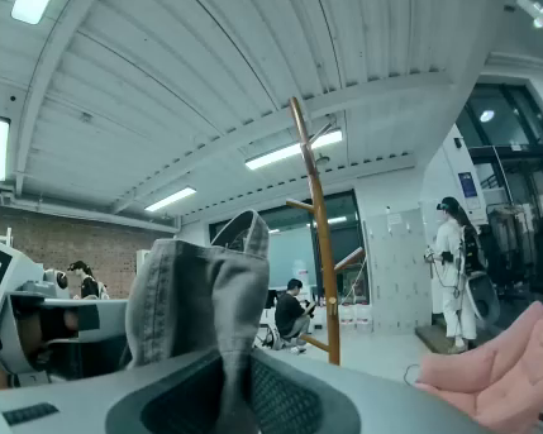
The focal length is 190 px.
### Is it the surface at (281, 152) or the surface at (385, 166) that's closer to the camera?
the surface at (281, 152)

### Where in the image do you see the pole, and how far from the camera (in cm)?
(325, 239), 49 cm

### Depth of the surface at (289, 133) from the viewer in cm? Round it.
roughly 247 cm

